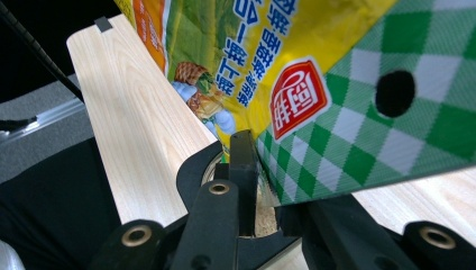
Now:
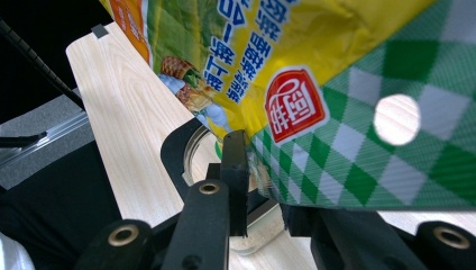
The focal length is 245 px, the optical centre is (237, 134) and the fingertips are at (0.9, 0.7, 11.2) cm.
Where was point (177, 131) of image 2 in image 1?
[194, 157]
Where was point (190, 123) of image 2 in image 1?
[207, 150]
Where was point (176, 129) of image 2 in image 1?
[193, 155]
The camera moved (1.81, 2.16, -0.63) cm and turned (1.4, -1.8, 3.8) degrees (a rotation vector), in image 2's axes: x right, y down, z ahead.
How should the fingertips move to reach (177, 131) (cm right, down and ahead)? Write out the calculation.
Match in image 1: (194, 157)
Lens distortion: small
Corrected for the turn = (194, 157) rotated by (-1.4, 1.8, -3.8) degrees = (204, 165)
Disparity in y = 165 - 131 = 34 px
Pixels from centre = 165 - 134 = 31 px
Depth = (focal length * move down - pixels from centre * move ahead) / disparity = (245 * 2.16 - 31 * (-0.63)) / 34 = (529.2 - (-19.53)) / 34 = 548.73 / 34 = 16.1 cm
Right of the camera = (x - centre x) * depth / focal length = (177 - 237) * 16.1 / 245 = -3.9 cm
Down from the camera = (y - centre y) * depth / focal length = (131 - 134) * 16.1 / 245 = -0.2 cm
Offset = (right, down, depth) - fingertips = (-3.9, -0.2, 16.1) - (0.9, 0.7, 11.2) = (-4.8, -0.9, 4.9) cm
If I closed now, would that point be between the fingertips? no
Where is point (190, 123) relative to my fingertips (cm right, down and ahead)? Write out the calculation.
Match in image 1: (207, 150)
Lens distortion: small
Corrected for the turn = (207, 150) rotated by (-1.4, 1.8, -3.8) degrees = (216, 158)
Disparity in y = 158 - 123 = 35 px
Pixels from centre = 158 - 134 = 24 px
Depth = (focal length * move down - pixels from centre * move ahead) / disparity = (245 * 2.16 - 24 * (-0.63)) / 35 = (529.2 - (-15.12)) / 35 = 544.32 / 35 = 15.6 cm
Right of the camera = (x - centre x) * depth / focal length = (190 - 237) * 15.6 / 245 = -3.0 cm
Down from the camera = (y - centre y) * depth / focal length = (123 - 134) * 15.6 / 245 = -0.7 cm
Offset = (right, down, depth) - fingertips = (-3.0, -0.7, 15.6) - (0.9, 0.7, 11.2) = (-3.9, -1.4, 4.4) cm
If I closed now, would that point be between the fingertips? no
